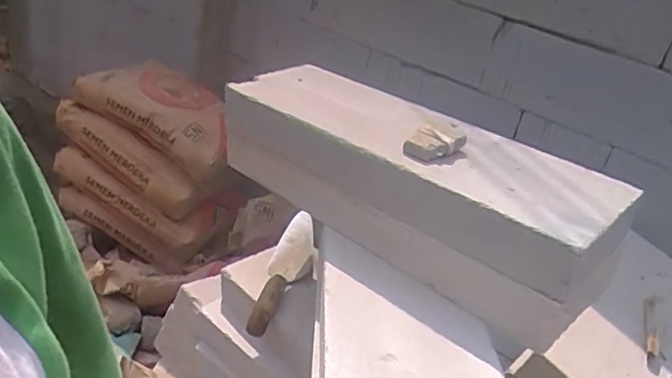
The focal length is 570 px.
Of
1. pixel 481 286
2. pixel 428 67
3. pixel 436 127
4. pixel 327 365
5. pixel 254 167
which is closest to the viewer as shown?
pixel 327 365

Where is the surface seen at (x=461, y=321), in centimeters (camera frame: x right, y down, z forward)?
(15.5, 16.5, 71.3)

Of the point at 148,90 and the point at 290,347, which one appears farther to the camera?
the point at 148,90

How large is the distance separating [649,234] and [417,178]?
84.2 cm

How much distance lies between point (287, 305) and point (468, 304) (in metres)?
0.369

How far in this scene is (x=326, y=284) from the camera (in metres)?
0.728

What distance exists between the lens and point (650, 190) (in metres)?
1.235

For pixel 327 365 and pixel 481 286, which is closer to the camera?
pixel 327 365

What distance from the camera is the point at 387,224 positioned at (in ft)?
2.440

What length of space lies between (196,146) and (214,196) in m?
0.157

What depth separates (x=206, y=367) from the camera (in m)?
1.103

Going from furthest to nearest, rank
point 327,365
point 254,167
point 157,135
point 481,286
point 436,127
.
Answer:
point 157,135, point 254,167, point 436,127, point 481,286, point 327,365

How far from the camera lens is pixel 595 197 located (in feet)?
2.180

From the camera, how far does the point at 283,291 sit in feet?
3.271

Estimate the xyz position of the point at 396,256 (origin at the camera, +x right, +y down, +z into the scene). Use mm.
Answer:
(79, 89, 753)

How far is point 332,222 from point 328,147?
0.374 feet

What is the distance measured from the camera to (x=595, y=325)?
97.1 cm

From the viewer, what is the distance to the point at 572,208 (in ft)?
2.099

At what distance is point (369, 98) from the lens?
847mm

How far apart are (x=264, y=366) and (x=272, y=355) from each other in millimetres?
32

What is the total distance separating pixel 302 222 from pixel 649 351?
63.4 centimetres

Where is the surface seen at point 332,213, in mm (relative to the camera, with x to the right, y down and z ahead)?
(-5, 34, 806)

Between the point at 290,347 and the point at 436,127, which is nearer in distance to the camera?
the point at 436,127
